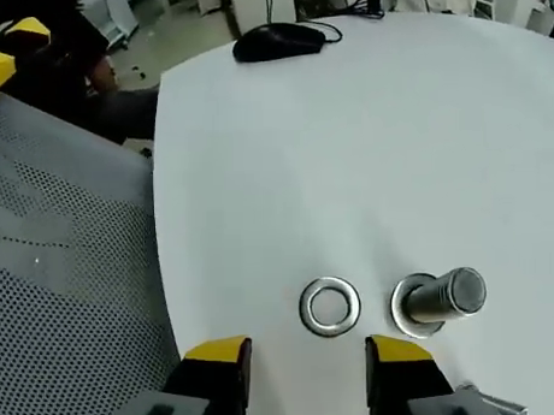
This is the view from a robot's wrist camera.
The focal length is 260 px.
If a second camera were placed far out along the first camera's view direction, facing back at it, which object would it see as more distant, the washer @ (331, 283) or the black mouse?
the washer
Under the rule 'ignore the black mouse unless it is the farther of it and the washer @ (331, 283) from the lens', is the black mouse ignored?
no
